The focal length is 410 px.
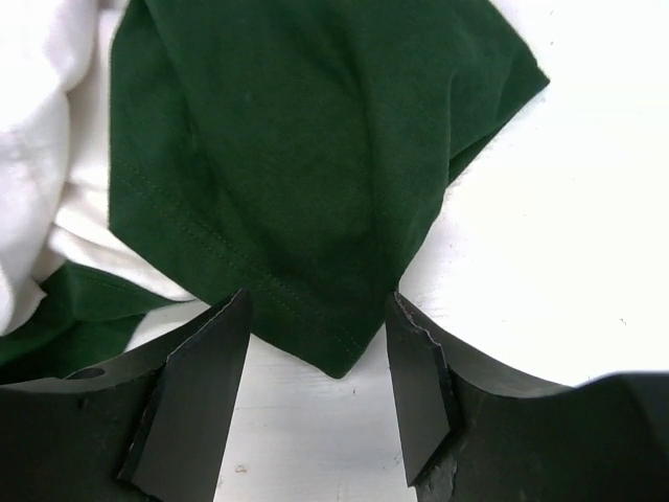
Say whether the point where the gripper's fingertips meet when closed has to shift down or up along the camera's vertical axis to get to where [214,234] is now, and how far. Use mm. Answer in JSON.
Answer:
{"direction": "up", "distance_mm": 26}

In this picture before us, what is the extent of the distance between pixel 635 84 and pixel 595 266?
0.253 feet

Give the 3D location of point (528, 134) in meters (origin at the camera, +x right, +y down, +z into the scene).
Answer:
(0.083, -0.053, 0.175)

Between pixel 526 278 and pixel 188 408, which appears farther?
pixel 526 278

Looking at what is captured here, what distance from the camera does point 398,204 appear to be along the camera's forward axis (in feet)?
0.49

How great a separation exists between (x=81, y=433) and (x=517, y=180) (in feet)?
0.58

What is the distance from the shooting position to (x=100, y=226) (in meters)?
0.17

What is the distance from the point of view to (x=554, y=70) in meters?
0.17

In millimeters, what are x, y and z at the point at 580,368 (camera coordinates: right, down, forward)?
(109, 49, 180)

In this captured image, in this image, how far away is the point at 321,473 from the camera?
19.8cm

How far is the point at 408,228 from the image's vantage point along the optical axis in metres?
0.15

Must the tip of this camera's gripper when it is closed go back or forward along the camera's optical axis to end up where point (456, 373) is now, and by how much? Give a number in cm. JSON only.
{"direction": "back", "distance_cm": 7.0}

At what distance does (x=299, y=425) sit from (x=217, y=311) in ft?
0.33

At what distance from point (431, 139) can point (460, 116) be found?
2.2 cm

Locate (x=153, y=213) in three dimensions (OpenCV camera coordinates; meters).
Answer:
(-0.072, -0.017, 0.161)

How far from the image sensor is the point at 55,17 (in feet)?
0.51

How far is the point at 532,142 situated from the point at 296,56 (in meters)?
0.10

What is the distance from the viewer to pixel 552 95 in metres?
0.17

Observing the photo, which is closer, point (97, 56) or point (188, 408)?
point (188, 408)

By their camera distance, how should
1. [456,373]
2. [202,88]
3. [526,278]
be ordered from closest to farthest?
[456,373] → [202,88] → [526,278]

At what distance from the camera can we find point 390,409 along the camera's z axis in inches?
7.55

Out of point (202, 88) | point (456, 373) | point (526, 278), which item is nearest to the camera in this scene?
point (456, 373)

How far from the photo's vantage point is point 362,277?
16.9 cm

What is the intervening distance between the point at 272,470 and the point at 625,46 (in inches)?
9.74

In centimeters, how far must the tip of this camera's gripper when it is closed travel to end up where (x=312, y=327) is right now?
2.9

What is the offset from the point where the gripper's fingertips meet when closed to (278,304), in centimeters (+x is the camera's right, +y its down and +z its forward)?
(-1.7, 0.3, 2.2)
